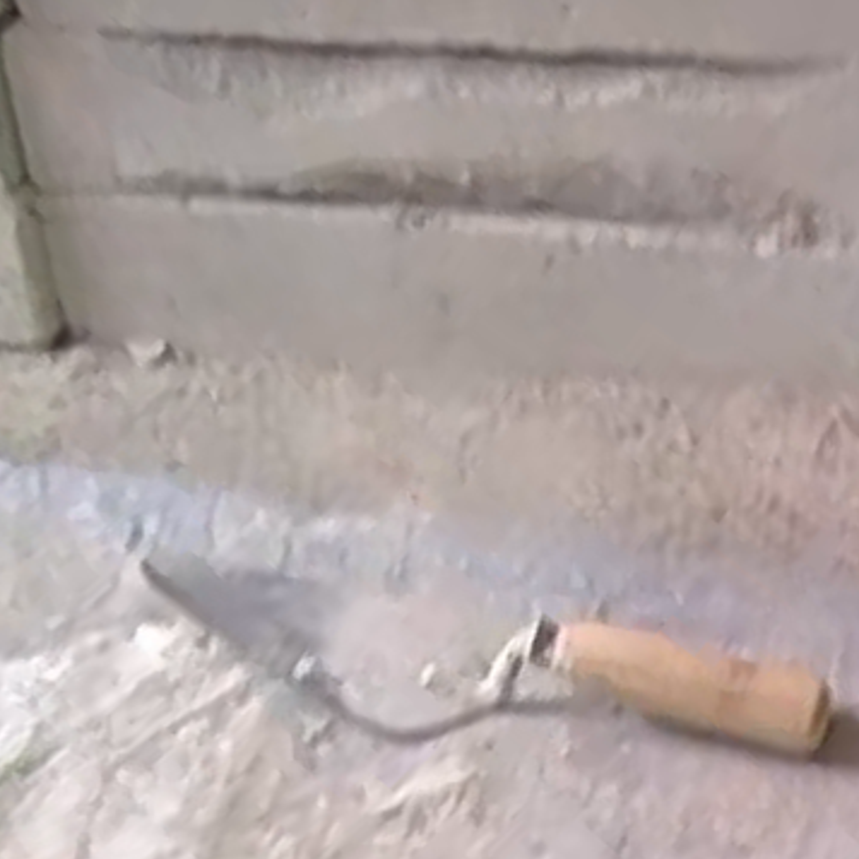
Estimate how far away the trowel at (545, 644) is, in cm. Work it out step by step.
Endpoints: (163, 599), (830, 698)
Physical size ≈ 30.4 cm
Size in pixels = √((830 - 163)² + (698 - 599)²) = 674 px
Focal length ≈ 1630 px
Distance = focal length · physical size / size in pixels = 1630 · 30.4 / 674 = 73.5 cm
